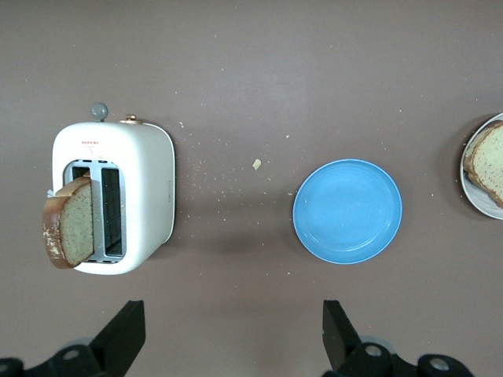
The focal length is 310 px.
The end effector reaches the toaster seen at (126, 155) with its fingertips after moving 16 centimetres to the left, 9 centimetres up and 26 centimetres forward.
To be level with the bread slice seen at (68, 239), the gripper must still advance 21 centimetres.
